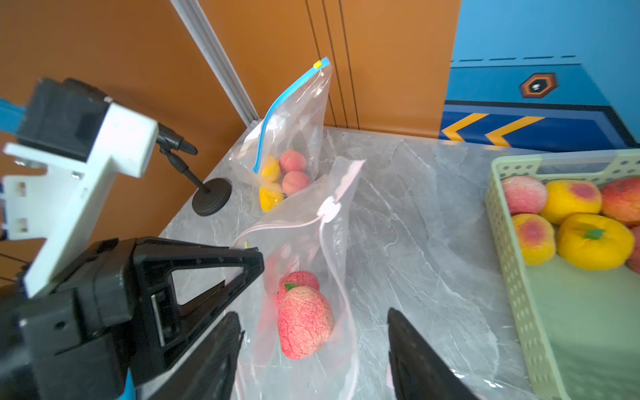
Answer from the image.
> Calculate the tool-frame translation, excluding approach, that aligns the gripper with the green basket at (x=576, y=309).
33.8 cm right, 16.3 cm down.
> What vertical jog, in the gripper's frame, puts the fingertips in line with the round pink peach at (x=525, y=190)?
5.3 cm down.
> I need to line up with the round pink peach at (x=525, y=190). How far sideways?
30.9 cm right.
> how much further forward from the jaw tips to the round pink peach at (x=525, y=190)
23.7 cm.
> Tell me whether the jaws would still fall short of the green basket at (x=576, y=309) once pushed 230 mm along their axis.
No.
